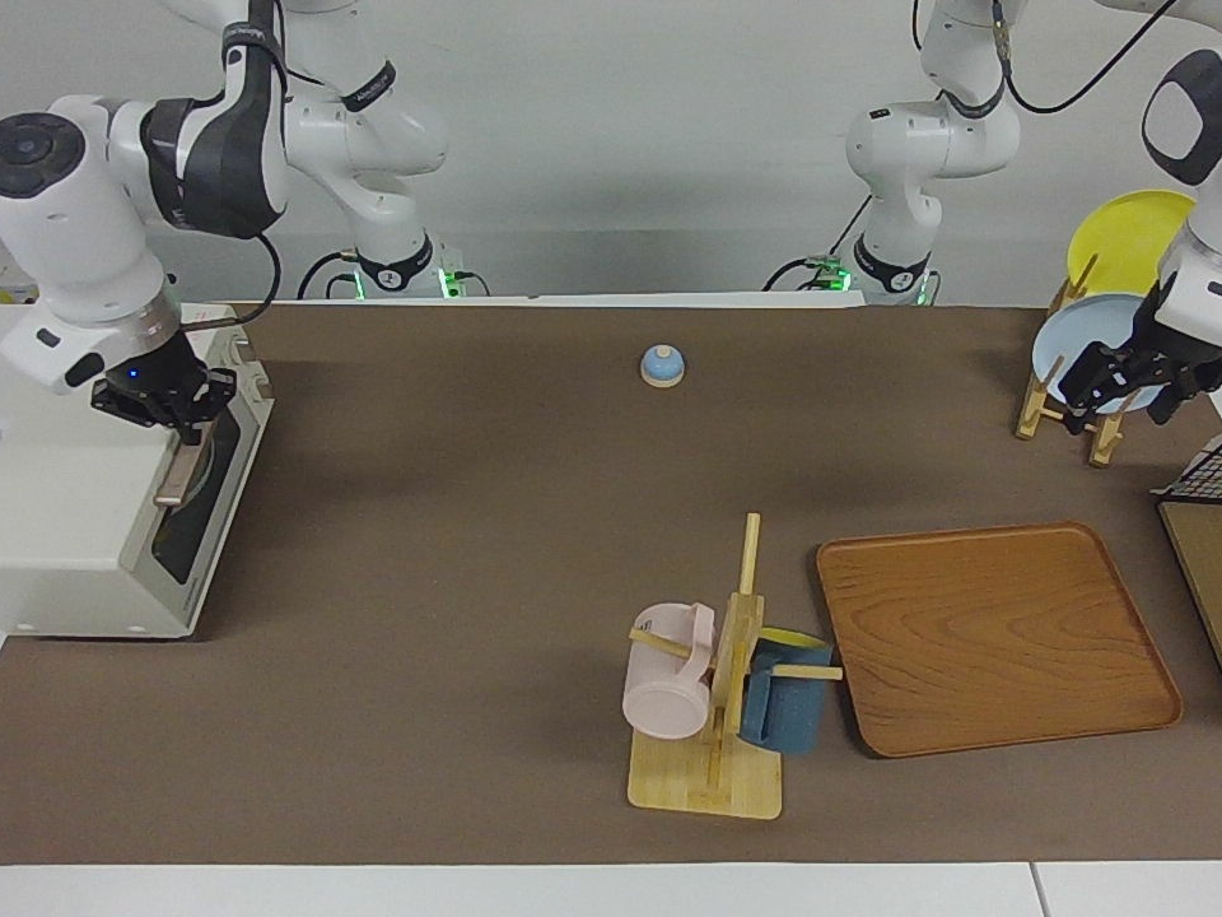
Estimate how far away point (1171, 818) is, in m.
0.818
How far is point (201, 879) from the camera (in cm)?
76.8
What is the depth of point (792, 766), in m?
0.839
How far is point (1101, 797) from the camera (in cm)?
82.6
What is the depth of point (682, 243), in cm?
193.5
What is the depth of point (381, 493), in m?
1.034
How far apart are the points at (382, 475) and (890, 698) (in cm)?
69.4
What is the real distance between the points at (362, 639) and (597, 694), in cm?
28.5
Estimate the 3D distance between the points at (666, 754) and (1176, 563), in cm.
69.2
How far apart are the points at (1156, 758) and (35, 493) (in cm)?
120.5
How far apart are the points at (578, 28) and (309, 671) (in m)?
1.251
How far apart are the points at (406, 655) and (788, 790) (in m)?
0.451
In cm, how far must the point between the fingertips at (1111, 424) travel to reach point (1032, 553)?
28.1
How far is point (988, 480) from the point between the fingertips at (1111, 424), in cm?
30.6
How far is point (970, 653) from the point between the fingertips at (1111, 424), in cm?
31.0
